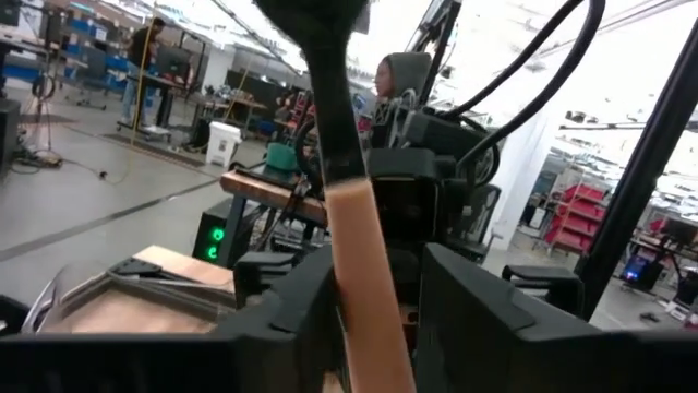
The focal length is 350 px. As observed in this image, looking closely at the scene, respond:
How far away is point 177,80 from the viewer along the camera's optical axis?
5273 millimetres

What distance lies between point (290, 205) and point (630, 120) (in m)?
5.324

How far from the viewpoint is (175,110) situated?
556.2 cm

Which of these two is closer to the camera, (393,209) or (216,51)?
(393,209)

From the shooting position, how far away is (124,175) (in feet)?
12.471

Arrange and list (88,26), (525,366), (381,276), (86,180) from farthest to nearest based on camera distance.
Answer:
(88,26) → (86,180) → (381,276) → (525,366)

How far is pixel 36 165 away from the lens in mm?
3313

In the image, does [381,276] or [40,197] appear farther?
[40,197]

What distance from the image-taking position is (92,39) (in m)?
5.142

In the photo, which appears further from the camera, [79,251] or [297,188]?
[79,251]

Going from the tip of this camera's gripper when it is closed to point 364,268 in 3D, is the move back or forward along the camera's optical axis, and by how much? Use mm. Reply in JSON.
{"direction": "back", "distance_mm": 25}

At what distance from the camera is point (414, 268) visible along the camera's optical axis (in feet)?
0.657

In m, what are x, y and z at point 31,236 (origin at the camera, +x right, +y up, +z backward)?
(-2.048, -0.236, -2.232)

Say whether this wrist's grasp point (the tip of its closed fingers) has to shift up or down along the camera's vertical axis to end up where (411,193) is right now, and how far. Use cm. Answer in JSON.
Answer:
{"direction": "up", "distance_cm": 2.2}

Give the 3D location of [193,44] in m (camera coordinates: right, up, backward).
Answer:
(-2.395, 2.354, -5.320)

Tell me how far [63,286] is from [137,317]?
0.135m

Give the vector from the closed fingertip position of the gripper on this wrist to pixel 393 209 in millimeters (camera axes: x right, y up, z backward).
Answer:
(14, 14, -93)

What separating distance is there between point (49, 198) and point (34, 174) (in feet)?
1.910

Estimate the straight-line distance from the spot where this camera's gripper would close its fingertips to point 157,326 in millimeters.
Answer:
547

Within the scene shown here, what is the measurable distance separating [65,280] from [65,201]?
310.3 cm

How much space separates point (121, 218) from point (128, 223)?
8.2 centimetres

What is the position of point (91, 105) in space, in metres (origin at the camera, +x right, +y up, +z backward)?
(-4.097, 1.479, -5.497)

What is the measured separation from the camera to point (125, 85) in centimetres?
546.1

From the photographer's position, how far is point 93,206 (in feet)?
9.537

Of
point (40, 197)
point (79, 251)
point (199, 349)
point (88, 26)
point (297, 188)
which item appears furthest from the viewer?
point (88, 26)

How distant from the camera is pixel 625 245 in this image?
52.5 centimetres

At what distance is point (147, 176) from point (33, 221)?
66.77 inches
